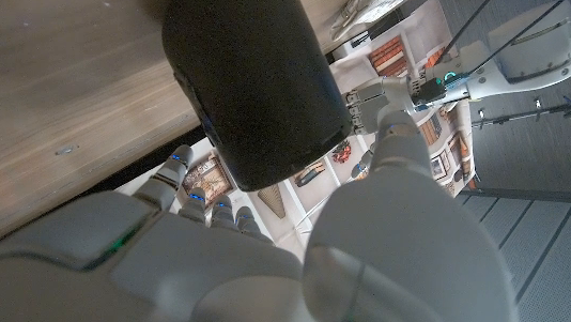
Where along the depth axis is the cup at (249, 70), counting from the camera in cm?
approx. 12.8 centimeters
Where along the depth axis is the spot at (533, 174), counting from the camera in cm?
approx. 184.6 centimeters
Where along the depth axis is the spot at (301, 139), counting from the camera in cm?
approx. 13.3 centimeters
Where along the depth axis is the spot at (339, 24), counting from the camera in cm?
approx. 42.3 centimeters
